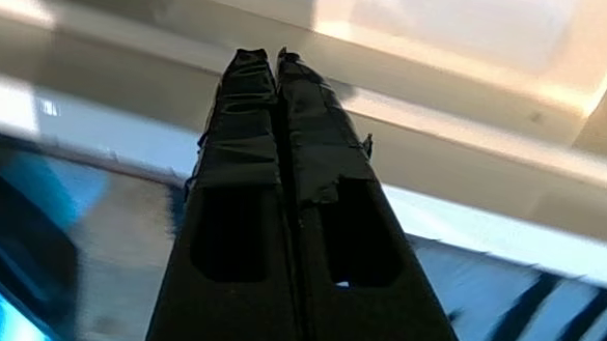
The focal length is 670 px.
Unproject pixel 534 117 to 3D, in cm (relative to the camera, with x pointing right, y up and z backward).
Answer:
(11.6, 2.8, -35.9)

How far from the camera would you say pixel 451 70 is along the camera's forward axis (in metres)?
0.36

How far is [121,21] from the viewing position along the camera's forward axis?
287mm

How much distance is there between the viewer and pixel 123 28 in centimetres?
28.4

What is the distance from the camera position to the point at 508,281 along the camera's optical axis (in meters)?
0.83

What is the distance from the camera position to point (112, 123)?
0.23 metres

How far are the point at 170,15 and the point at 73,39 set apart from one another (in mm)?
54

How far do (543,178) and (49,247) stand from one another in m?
0.42

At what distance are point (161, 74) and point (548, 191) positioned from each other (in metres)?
0.17

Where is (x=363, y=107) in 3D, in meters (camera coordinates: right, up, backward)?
(0.026, 0.029, -0.307)

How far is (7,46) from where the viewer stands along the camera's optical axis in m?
0.24

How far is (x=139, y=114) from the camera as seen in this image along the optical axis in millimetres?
232

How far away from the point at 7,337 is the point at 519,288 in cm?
58.6

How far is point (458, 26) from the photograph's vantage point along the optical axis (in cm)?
35.1

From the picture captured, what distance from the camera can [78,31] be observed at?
0.912 feet

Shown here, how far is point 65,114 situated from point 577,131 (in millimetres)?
264

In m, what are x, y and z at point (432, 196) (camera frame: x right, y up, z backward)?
(0.047, -0.009, -0.260)
